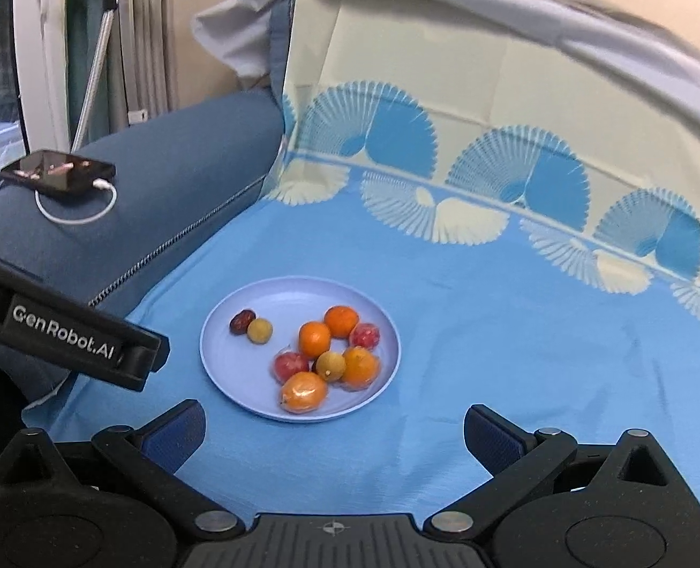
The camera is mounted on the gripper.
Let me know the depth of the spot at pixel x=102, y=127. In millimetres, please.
approx. 785 mm
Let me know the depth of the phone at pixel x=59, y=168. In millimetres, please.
approx. 347 mm
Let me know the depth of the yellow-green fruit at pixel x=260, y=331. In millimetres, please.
approx. 394 mm
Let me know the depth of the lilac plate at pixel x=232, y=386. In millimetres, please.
approx. 348 mm
